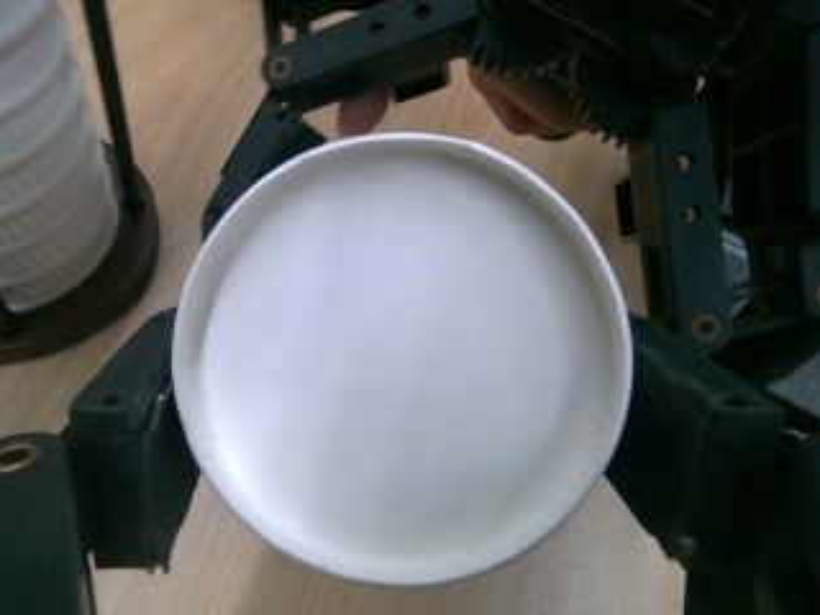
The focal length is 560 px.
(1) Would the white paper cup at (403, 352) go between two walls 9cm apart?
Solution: Yes.
